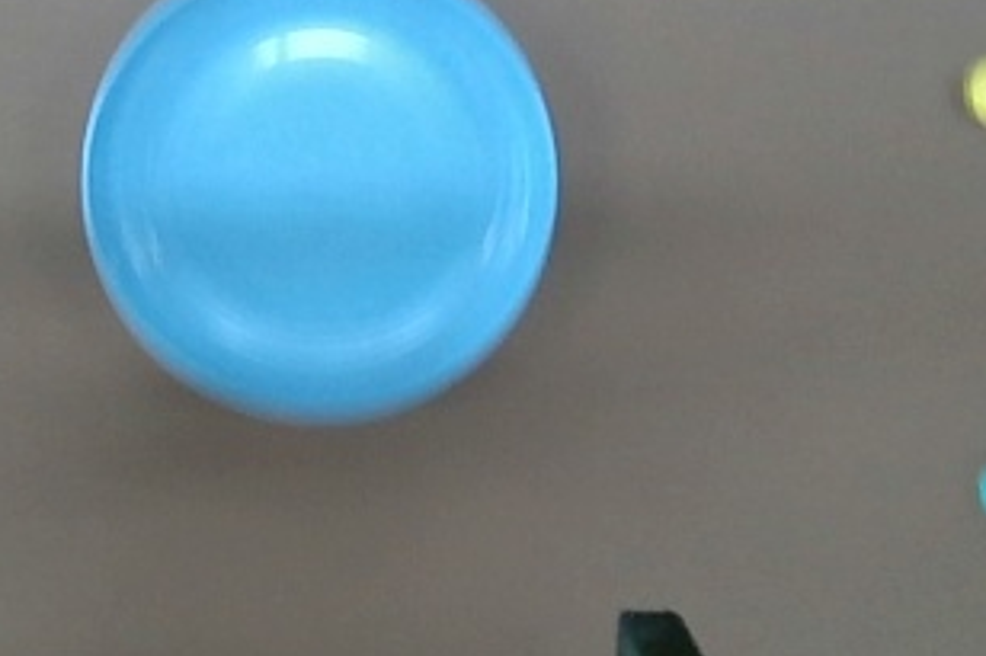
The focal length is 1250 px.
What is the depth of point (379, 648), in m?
0.570
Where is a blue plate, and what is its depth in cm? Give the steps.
Position in the image: (318, 155)
Endpoints: (84, 182), (555, 182)
Size in pixels = 555 - 84 = 471 px
Real size: about 19.6 cm
Distance from the camera = focal length * real size / size in pixels = 1250 * 19.6 / 471 = 52.0 cm
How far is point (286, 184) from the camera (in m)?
0.533
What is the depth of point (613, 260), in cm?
54.6
